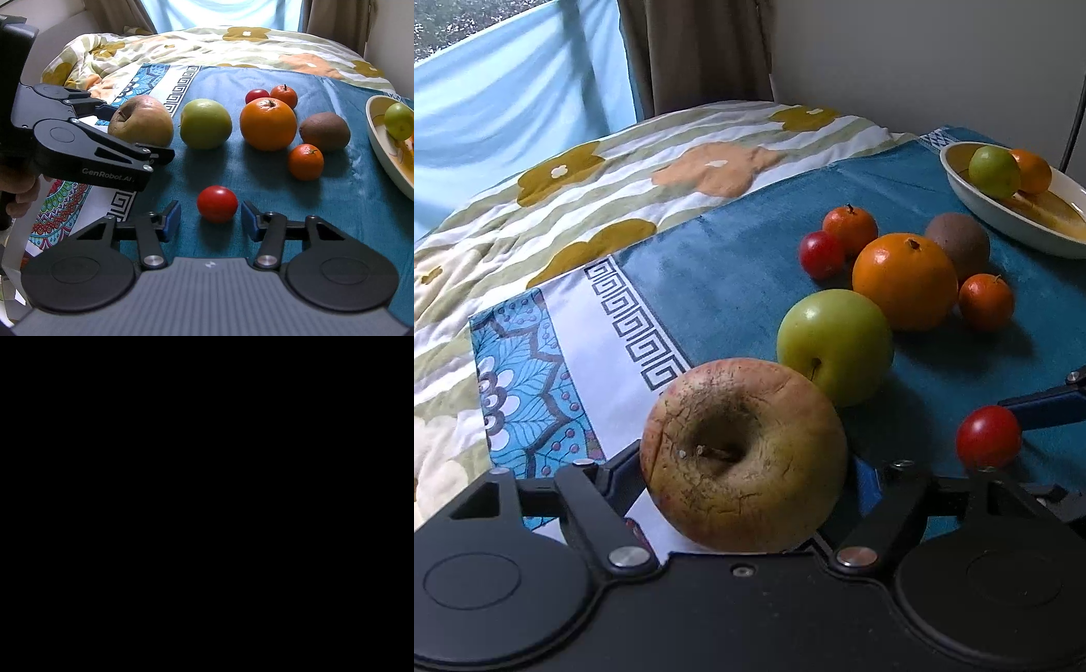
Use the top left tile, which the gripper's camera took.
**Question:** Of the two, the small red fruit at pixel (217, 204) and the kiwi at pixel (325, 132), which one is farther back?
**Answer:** Farther: the kiwi

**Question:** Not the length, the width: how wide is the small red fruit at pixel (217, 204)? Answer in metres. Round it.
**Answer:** Probably around 0.03 metres.

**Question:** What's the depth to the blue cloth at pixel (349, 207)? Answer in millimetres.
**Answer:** Estimated at 150 millimetres.

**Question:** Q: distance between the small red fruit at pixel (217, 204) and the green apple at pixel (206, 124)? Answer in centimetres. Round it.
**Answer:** ~8 centimetres

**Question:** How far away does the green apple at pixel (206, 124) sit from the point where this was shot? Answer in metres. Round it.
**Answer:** About 0.18 metres.

